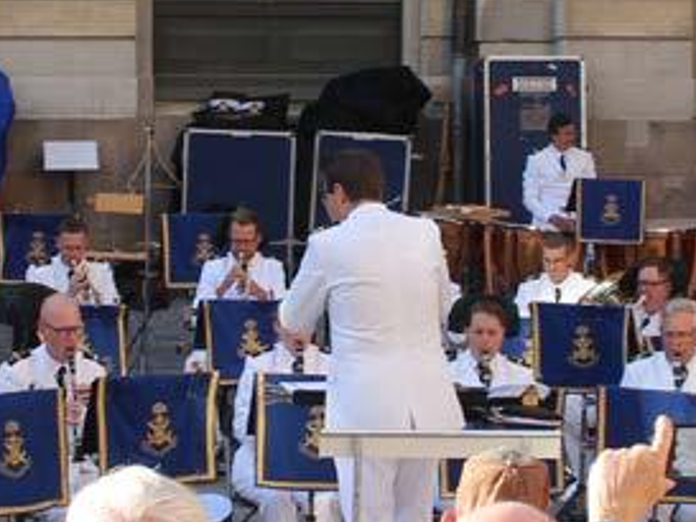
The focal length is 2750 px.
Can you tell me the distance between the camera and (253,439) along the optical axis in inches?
549

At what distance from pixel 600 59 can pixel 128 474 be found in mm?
20769

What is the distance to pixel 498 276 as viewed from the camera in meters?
22.8

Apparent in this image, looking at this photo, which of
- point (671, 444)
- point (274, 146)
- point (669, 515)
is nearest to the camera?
point (671, 444)

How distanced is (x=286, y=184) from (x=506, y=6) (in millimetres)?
3028

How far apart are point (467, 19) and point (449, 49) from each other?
0.33 m

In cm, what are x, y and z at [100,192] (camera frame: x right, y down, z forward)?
(-223, -62, 2474)

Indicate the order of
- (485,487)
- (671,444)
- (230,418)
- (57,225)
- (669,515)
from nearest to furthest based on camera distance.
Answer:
(671,444) → (485,487) → (669,515) → (230,418) → (57,225)

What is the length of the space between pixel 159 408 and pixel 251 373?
1460 millimetres

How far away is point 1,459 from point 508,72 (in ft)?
42.0

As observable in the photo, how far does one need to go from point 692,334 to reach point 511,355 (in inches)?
92.7

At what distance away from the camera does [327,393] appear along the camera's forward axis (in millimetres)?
11829

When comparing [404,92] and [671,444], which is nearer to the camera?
[671,444]

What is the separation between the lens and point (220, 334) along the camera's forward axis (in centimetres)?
1595

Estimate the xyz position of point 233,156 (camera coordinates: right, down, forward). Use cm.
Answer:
(-102, -93, 2444)

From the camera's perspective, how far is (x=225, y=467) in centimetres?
1535

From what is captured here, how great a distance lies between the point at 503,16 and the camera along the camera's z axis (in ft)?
85.0

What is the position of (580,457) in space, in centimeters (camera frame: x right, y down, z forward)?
(130, 110, 1552)

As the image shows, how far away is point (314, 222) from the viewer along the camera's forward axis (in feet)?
80.7

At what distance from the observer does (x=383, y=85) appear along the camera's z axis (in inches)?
984

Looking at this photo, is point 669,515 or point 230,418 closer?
point 669,515

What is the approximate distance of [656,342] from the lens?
16777 mm

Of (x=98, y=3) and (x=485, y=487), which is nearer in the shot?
(x=485, y=487)
